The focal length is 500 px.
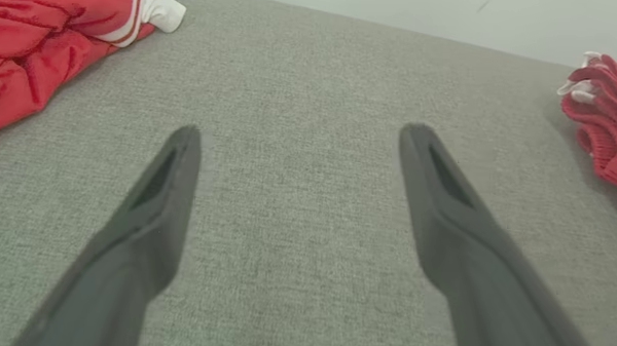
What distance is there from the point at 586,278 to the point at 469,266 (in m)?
0.217

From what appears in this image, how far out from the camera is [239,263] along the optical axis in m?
0.217

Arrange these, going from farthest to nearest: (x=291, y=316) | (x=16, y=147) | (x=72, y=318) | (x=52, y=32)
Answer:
(x=52, y=32)
(x=16, y=147)
(x=291, y=316)
(x=72, y=318)

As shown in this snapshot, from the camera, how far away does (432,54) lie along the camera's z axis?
1.399 ft

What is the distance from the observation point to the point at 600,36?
66.0cm

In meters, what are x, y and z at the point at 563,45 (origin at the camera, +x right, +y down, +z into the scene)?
(0.350, -0.175, 0.669)

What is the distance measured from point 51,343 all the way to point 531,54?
0.726 m

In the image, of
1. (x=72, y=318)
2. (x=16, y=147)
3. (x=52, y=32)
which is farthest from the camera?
(x=52, y=32)

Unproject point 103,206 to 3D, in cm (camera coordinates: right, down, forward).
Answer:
(-9.1, 1.5, 22.1)

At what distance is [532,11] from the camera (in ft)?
2.097

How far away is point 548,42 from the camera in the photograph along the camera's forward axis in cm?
66.5

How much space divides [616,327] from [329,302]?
0.139 m

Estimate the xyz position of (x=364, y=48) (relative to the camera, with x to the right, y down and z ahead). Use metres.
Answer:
(0.047, -0.103, 0.401)

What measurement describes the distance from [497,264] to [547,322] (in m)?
0.010

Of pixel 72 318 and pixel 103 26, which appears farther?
pixel 103 26

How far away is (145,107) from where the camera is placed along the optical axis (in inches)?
10.79

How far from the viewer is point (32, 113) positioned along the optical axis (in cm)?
24.6

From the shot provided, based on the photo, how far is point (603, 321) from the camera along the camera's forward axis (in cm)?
23.9

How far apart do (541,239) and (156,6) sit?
280 mm

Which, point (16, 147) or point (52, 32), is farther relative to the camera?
point (52, 32)

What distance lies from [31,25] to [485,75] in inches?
13.21

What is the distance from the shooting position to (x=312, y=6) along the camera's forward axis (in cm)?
63.5

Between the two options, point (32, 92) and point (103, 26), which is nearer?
point (32, 92)
